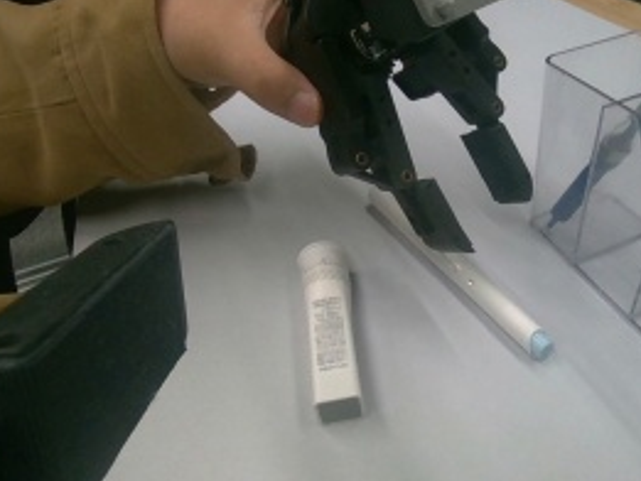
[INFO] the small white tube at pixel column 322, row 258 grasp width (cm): 1.9
